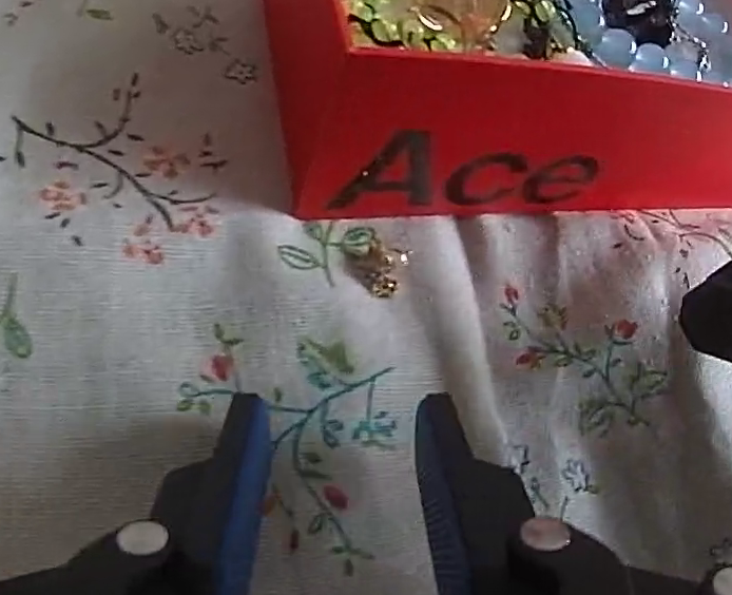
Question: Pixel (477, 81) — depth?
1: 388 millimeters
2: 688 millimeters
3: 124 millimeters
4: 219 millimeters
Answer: 3

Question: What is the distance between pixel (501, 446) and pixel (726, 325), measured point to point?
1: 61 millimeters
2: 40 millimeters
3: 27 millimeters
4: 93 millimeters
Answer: 1

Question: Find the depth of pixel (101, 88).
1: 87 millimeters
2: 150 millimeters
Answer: 2

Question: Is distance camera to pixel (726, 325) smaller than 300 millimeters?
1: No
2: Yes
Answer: 2

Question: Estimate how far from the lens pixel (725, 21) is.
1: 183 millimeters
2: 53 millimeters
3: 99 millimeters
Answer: 1

